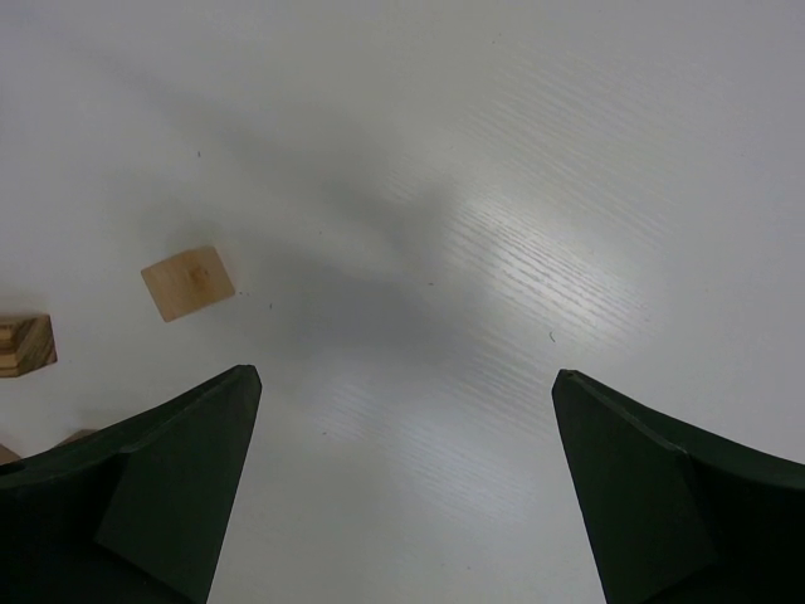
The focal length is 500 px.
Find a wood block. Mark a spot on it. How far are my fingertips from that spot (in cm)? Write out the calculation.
Where the fingertips would meet: pixel (402, 380), depth ≈ 14.9 cm
Wood block: pixel (189, 282), depth ≈ 25.0 cm
Ahead = object depth − fingertip depth = 25.0 − 14.9 = 10.1 cm
Right of the fingertips ≈ -11.0 cm
Down from the fingertips ≈ -3.5 cm
Total distance = √(ahead² + right² + down²) = √(10.1² + (-11.0)² + (-3.5)²) = 15.3 cm
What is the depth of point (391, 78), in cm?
25.6
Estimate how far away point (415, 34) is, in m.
0.252
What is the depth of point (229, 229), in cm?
27.4
